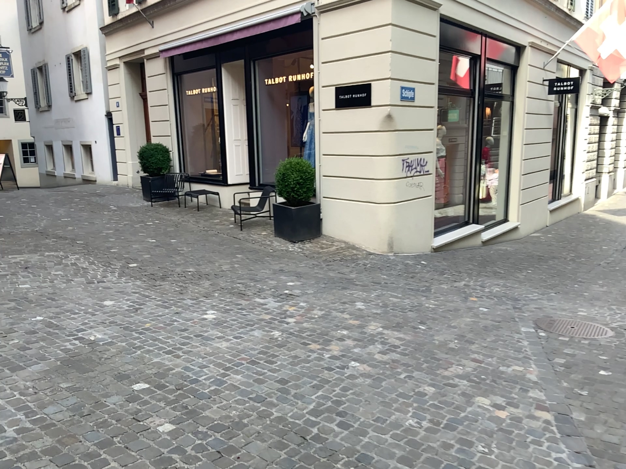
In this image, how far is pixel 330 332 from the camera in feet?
14.9

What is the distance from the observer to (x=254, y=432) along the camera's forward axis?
9.16ft

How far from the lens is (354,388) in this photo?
3428 millimetres

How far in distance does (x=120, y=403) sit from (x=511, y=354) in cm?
305

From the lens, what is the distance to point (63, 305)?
15.9 ft

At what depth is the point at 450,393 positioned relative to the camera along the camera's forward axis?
3.45 meters

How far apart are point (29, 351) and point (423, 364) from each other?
2862 millimetres

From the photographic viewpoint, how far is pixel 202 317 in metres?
4.76

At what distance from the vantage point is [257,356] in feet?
12.7

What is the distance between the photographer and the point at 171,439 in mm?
2670

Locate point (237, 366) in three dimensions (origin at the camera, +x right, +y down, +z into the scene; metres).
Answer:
(-0.50, 0.93, 3.68)

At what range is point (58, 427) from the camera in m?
2.71

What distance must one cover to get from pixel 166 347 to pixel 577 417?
2.84 m

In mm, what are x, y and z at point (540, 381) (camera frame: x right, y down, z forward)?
(1670, 1051, 3752)

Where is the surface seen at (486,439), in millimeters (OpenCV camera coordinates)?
(981, 1125, 2867)
